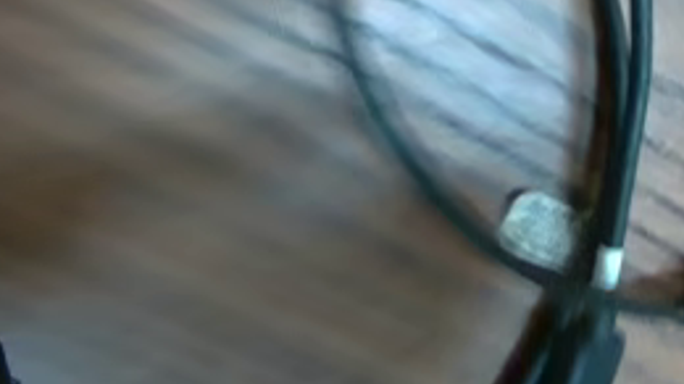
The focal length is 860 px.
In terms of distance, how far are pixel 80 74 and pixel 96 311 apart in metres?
0.034

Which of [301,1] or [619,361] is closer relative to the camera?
[301,1]

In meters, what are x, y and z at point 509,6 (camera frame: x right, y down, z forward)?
(0.026, -0.029, 0.128)

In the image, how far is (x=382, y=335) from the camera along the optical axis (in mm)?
137

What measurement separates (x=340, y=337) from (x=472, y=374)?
0.077 feet

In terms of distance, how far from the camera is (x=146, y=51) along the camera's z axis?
12.0cm

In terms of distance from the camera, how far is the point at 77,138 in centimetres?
12.1

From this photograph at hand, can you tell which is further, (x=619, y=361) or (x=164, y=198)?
(x=619, y=361)

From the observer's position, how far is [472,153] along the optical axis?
133 millimetres

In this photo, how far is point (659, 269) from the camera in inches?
5.69

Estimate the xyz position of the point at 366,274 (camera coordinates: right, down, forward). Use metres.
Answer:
(0.004, 0.012, 0.134)

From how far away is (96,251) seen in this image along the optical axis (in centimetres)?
12.5

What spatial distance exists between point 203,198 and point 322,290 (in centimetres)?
2.3

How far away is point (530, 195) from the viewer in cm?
13.6

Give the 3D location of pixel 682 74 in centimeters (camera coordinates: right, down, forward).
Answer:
(5.7, -1.9, 13.7)

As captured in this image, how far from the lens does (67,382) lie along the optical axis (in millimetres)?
129

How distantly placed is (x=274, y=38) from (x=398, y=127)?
2.3 centimetres

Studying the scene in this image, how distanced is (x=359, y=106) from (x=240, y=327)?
3.7 cm

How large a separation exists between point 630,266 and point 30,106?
97 mm

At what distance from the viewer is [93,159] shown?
0.122 m
